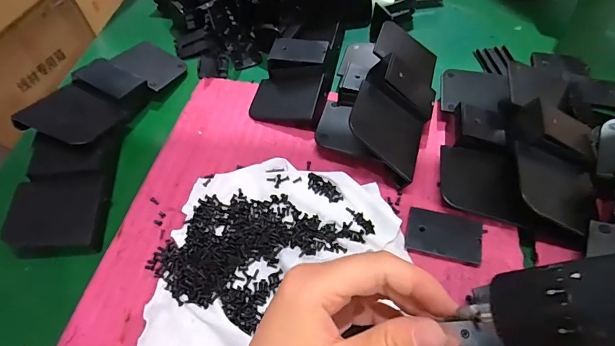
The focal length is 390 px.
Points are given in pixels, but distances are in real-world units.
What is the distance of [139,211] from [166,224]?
0.095 ft

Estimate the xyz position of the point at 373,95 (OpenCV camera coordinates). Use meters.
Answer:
(0.055, -0.066, 0.329)

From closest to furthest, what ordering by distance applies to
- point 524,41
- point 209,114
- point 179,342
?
point 179,342 → point 209,114 → point 524,41

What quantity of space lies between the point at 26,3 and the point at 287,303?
1426 mm

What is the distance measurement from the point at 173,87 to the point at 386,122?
0.243 meters

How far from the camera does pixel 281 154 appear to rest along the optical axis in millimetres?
364

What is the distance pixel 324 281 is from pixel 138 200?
0.716ft

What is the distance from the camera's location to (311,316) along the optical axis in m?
0.192

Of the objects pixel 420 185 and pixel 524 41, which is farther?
pixel 524 41

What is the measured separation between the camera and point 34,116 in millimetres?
357

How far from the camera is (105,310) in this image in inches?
11.61

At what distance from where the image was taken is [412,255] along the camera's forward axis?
1.002 ft

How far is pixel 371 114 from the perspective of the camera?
1.053 feet

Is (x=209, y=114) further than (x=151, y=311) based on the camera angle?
Yes

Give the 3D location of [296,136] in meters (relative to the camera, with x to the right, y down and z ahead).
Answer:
(-0.011, -0.035, 0.377)

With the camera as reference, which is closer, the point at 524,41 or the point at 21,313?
the point at 21,313

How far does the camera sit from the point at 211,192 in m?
0.344

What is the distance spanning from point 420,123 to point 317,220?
4.88 inches

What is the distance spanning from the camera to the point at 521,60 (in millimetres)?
422

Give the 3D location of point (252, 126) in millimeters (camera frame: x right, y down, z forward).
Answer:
(-53, -45, 384)

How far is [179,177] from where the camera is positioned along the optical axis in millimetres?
358

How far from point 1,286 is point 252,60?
314mm

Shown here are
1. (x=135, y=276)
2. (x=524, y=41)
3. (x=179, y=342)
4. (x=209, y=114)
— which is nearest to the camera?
(x=179, y=342)
